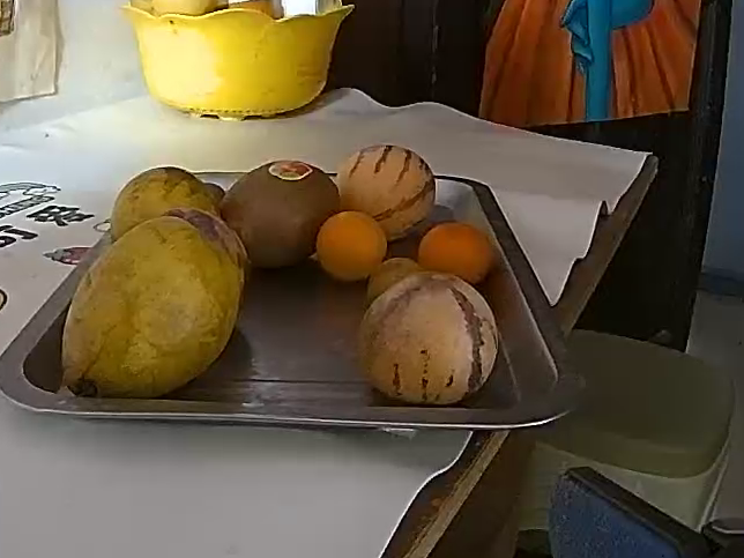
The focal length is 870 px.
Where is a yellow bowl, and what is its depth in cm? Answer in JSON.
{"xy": [231, 62], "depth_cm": 71.6}
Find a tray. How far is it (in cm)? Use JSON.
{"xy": [289, 365], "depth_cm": 32.9}
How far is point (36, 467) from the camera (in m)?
0.259
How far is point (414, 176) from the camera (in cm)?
44.1
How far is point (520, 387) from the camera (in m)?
0.297
